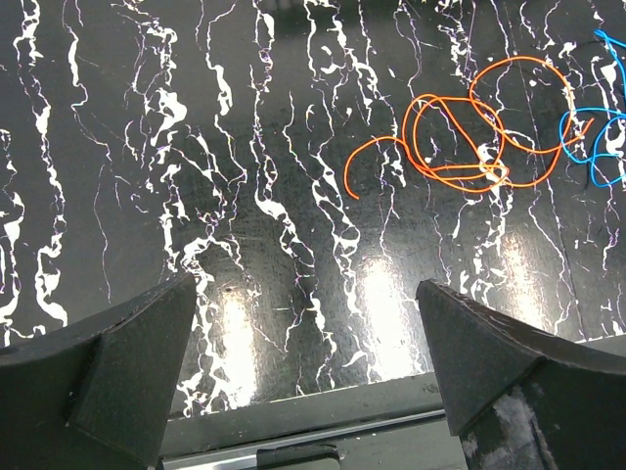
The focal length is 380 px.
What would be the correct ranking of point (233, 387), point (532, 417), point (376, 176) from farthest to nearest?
point (376, 176) > point (233, 387) > point (532, 417)

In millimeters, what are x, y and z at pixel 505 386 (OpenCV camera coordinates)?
(44, 34, 88)

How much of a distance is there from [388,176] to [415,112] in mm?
71

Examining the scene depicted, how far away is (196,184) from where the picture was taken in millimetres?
362

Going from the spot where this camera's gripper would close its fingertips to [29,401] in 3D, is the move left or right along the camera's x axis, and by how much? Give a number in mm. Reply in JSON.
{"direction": "left", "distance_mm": 43}

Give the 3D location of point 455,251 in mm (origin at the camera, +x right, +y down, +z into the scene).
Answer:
(133, 12, 359)

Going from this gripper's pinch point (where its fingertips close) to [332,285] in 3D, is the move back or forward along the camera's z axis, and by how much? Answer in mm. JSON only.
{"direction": "forward", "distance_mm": 205}

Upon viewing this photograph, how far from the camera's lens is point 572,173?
14.55 inches

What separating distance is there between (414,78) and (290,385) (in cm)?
31.7

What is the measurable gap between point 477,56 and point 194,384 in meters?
0.419

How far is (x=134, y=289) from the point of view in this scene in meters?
0.350

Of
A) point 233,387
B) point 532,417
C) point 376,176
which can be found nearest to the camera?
point 532,417

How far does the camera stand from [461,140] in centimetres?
37.1

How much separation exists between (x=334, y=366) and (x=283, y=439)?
0.085 m

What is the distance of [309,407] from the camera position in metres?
0.348

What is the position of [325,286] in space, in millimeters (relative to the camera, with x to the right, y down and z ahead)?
(10, 44, 354)

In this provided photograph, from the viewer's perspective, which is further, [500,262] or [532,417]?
[500,262]

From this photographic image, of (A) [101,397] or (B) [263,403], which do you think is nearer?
(A) [101,397]

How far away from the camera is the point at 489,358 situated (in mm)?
95

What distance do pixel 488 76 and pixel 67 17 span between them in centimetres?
42.8

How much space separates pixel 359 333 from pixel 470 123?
23.1cm

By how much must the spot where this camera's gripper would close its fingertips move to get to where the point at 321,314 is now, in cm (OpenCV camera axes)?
(0.8, 5.1, 20.2)

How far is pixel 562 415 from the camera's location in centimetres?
6.8

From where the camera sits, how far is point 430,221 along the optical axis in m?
0.362

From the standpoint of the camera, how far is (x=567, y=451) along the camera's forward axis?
69 mm

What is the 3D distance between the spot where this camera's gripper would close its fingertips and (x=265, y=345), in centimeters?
21.7

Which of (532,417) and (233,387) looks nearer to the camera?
(532,417)
